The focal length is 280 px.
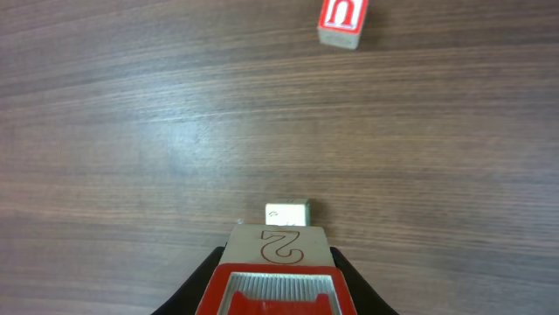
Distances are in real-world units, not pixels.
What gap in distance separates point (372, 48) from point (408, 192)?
0.119 metres

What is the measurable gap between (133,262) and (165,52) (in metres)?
0.208

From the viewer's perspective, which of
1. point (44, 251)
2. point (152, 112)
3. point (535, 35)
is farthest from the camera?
point (44, 251)

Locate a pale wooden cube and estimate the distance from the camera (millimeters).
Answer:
[286, 214], 214 millimeters

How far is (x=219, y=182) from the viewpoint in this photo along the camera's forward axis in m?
0.259

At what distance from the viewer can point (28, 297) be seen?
1.024 ft

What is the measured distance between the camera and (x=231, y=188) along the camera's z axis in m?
0.257

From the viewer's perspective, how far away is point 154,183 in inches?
10.79

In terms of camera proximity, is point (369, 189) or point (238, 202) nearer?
point (369, 189)

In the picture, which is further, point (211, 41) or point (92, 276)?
point (92, 276)

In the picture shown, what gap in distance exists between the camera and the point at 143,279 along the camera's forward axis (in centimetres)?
27.9

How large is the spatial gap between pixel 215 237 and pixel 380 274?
0.479 feet

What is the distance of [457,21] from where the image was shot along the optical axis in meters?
0.213

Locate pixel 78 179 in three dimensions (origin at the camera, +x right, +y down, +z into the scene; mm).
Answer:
(-208, 24, 294)

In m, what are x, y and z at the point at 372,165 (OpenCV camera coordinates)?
(0.077, 0.007, 0.229)

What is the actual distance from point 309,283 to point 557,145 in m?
0.235

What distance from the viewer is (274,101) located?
0.246 m

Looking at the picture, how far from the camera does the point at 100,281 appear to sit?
11.44 inches
